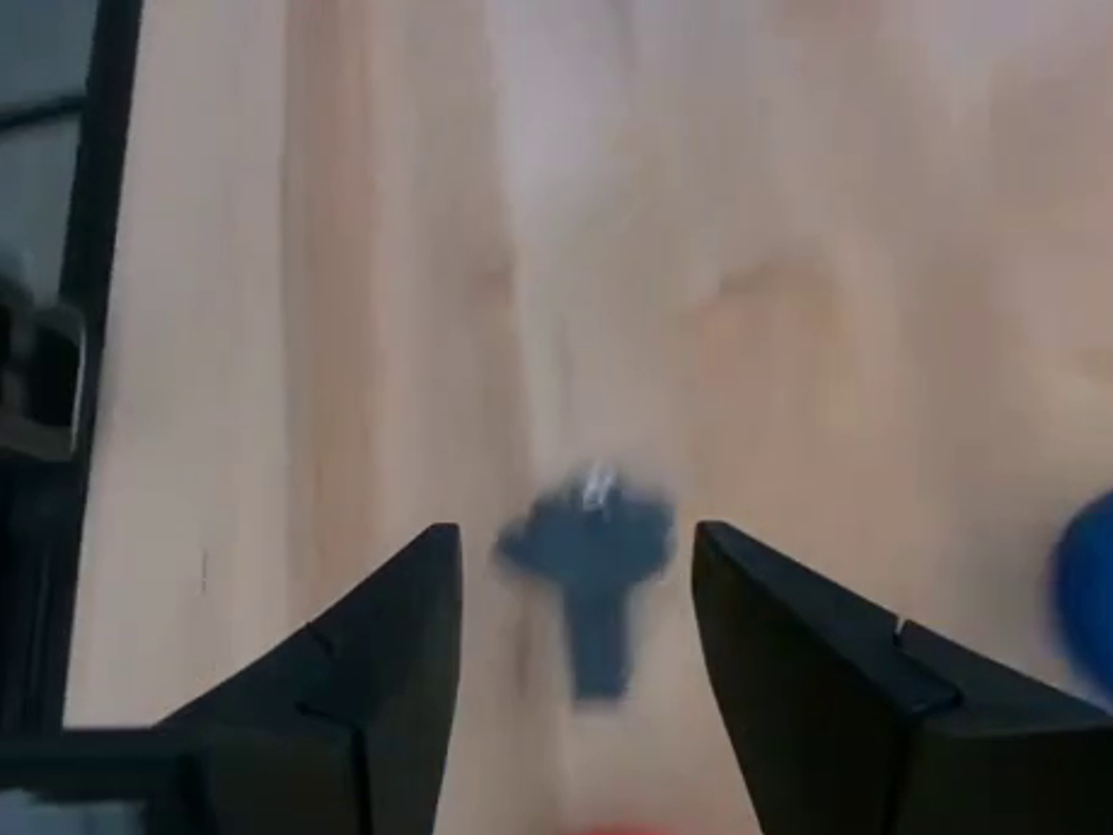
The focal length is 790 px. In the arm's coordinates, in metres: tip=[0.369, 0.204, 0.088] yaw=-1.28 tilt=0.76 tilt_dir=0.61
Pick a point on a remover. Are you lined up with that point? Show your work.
Remover: pixel (584, 569)
Spot straight below the gripper: (671, 634)
Error right in the image ≈ -0.014 m
Error up in the image ≈ 0.010 m
Image right, in the arm's axes = (cos(yaw), sin(yaw)) = (cos(-1.28), sin(-1.28)) = (0.287, -0.958)
Image up, in the arm's axes = (-sin(yaw), cos(yaw)) = (0.958, 0.287)
Move = error right × image right + error up × image up = -0.014 × (0.287, -0.958) + 0.010 × (0.958, 0.287) = (0.006, 0.016) m
New position = tip + move = (0.369, 0.204) + (0.006, 0.016) = (0.375, 0.220) m
Distance to move = √(0.006² + 0.016²) = 0.017 m
Lined up (within 0.02 m)? 0.017 < 0.02, so yes
